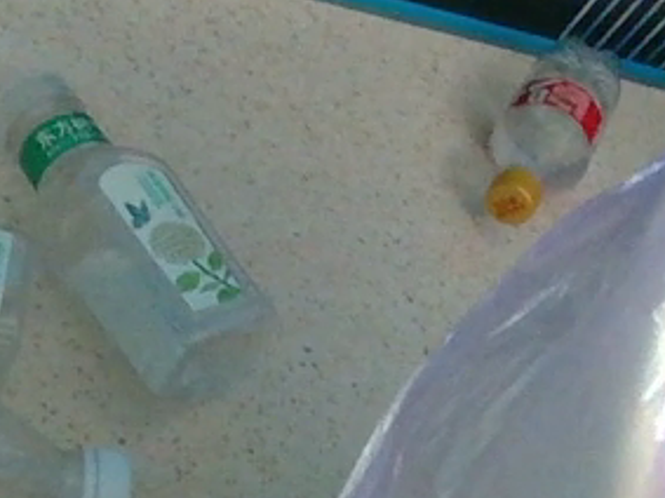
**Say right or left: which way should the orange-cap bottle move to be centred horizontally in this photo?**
left

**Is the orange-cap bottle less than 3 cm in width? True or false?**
False.

